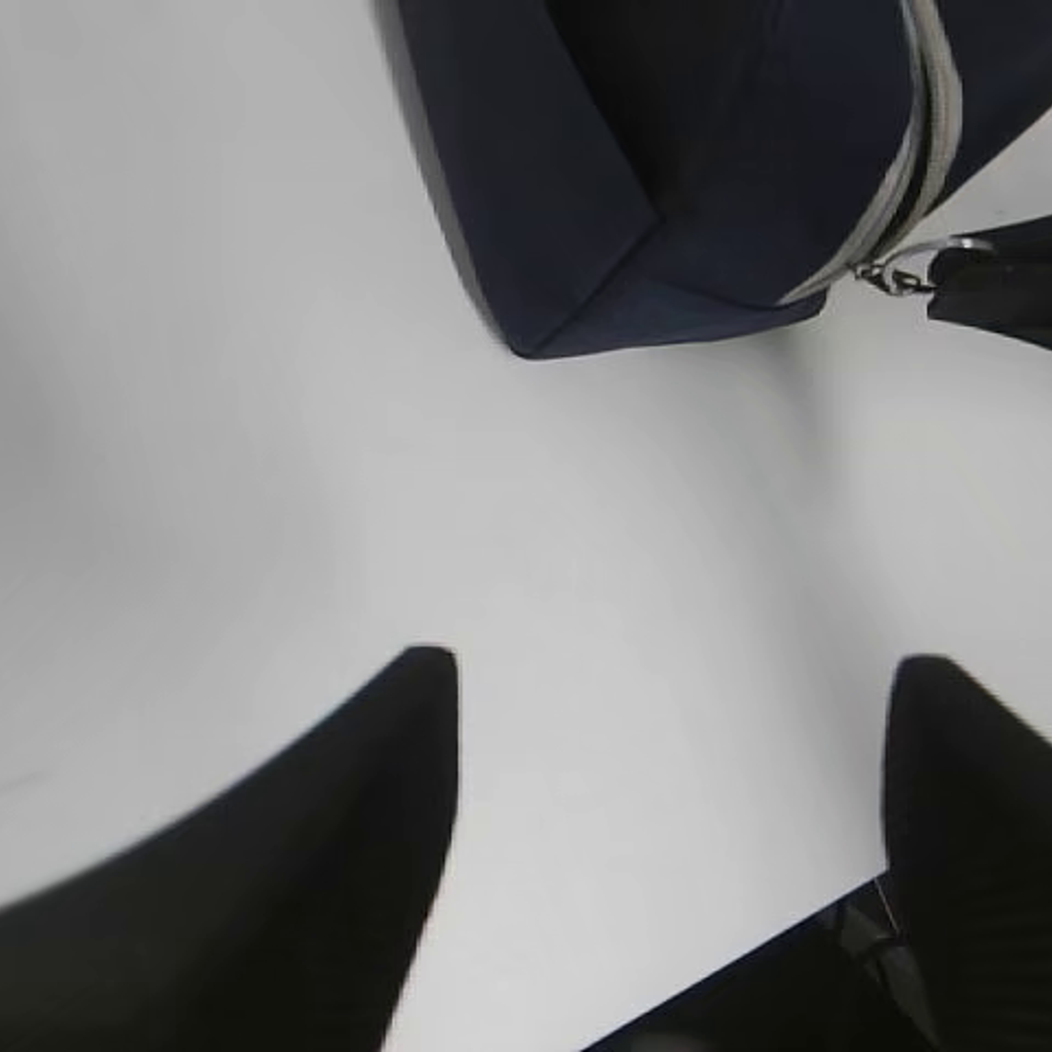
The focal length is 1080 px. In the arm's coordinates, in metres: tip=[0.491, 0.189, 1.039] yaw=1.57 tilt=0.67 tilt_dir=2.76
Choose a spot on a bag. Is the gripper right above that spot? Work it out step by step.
Bag: pixel (669, 169)
Going straight down, the gripper lands at: (448, 763)
Error right in the image ≈ 0.027 m
Error up in the image ≈ 0.139 m
Image right, in the arm's axes = (cos(yaw), sin(yaw)) = (cos(1.57), sin(1.57)) = (0.001, 1.000)
Image up, in the arm's axes = (-sin(yaw), cos(yaw)) = (-1.000, 0.001)
Move = error right · image right + error up · image up = 0.027 · (0.001, 1.000) + 0.139 · (-1.000, 0.001) = (-0.139, 0.027) m
Goal = tip + move = (0.491, 0.189) + (-0.139, 0.027) = (0.352, 0.216) m
Length of the move = √((-0.139)² + 0.027²) = 0.142 m
Lined up (within 0.02 m)? 0.142 ≥ 0.02, so no
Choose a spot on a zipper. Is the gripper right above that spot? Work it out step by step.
Zipper: pixel (917, 176)
Going straight down, the gripper lands at: (448, 763)
Error right in the image ≈ 0.079 m
Error up in the image ≈ 0.132 m
Image right, in the arm's axes = (cos(yaw), sin(yaw)) = (cos(1.57), sin(1.57)) = (0.001, 1.000)
Image up, in the arm's axes = (-sin(yaw), cos(yaw)) = (-1.000, 0.001)
Move = error right · image right + error up · image up = 0.079 · (0.001, 1.000) + 0.132 · (-1.000, 0.001) = (-0.132, 0.079) m
Goal = tip + move = (0.491, 0.189) + (-0.132, 0.079) = (0.359, 0.268) m
Length of the move = √((-0.132)² + 0.079²) = 0.154 m
Lined up (within 0.02 m)? 0.154 ≥ 0.02, so no
